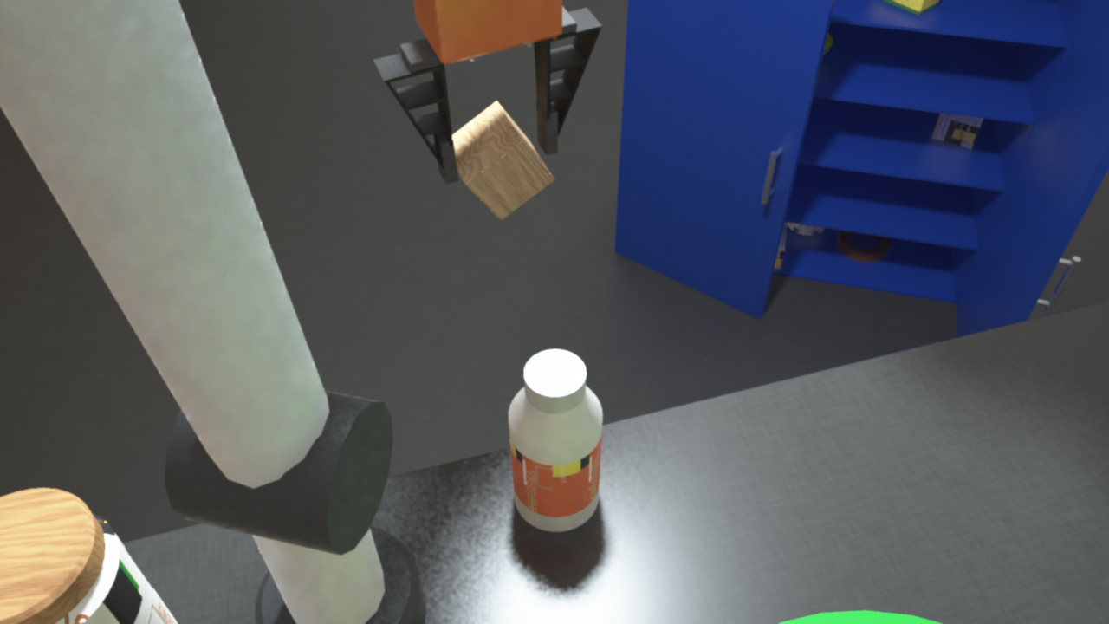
Prompt: Give me the direct distance from the block at pixel 499,161 to the bottle at pixel 555,443.
Response: approximately 19.9 cm

Prompt: which is nearer, the spot at 304,438 or the block at pixel 499,161
Response: the spot at 304,438

Prompt: Range to the bottle at pixel 555,443?
Response: approximately 43.0 cm

Prompt: How far is the spot at 366,517 from me, looking through this camera?
Response: approximately 35.2 cm

Prompt: Tell me the distance from the viewpoint to the spot at 1100,168.
Response: approximately 113.8 cm

